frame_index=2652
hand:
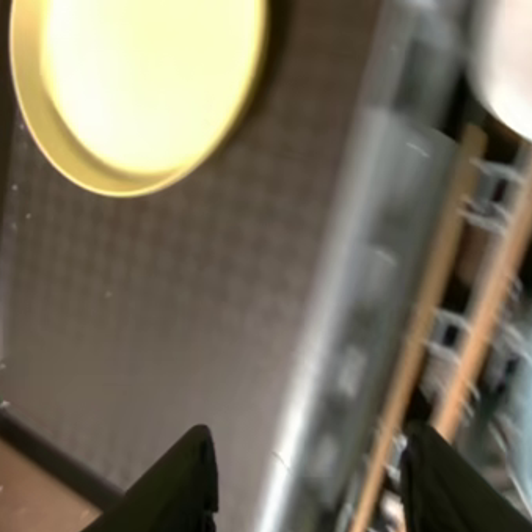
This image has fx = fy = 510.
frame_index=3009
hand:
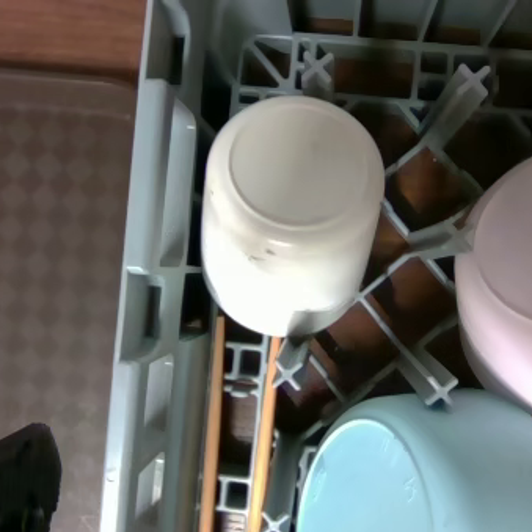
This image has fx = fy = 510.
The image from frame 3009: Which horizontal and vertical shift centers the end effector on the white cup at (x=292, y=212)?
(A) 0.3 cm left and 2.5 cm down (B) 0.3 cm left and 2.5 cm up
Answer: (B) 0.3 cm left and 2.5 cm up
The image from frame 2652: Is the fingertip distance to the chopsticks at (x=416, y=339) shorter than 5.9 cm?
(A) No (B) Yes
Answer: (A) No
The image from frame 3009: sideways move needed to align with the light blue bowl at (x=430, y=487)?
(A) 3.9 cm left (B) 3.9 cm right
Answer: (B) 3.9 cm right
